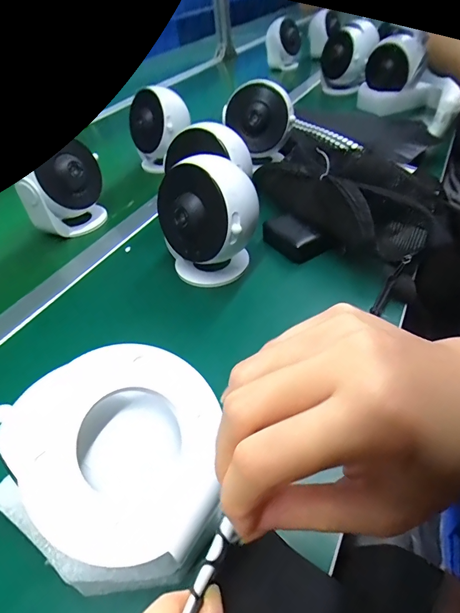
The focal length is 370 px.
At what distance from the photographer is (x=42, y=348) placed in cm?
39.8

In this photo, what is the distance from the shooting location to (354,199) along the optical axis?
382 millimetres

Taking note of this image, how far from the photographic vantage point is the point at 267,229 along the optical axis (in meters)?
0.457

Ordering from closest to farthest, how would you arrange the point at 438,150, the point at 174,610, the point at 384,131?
the point at 174,610 < the point at 438,150 < the point at 384,131

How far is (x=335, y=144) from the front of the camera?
59.6 cm

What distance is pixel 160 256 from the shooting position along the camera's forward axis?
1.539 ft

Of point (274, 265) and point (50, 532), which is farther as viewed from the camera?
point (274, 265)

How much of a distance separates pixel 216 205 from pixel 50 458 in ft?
0.870

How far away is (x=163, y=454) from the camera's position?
165mm

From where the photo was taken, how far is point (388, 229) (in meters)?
0.440

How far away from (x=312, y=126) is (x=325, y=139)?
0.132 ft

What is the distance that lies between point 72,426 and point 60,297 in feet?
1.053

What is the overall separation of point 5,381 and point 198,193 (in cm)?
25.4

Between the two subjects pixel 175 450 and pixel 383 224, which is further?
pixel 383 224

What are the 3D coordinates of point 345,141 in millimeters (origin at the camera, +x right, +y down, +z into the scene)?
(180, -258, 581)

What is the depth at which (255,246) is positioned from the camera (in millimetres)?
449

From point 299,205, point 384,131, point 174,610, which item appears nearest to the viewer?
point 174,610

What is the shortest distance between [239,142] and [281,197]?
3.26 inches

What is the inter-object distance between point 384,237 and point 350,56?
58.4cm

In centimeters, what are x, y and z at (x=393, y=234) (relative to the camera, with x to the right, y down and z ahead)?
(19.3, -8.5, 44.1)

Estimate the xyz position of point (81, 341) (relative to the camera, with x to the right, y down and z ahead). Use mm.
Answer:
(-166, 39, 418)

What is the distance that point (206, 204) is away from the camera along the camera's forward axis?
35.7 centimetres

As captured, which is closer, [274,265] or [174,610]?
[174,610]
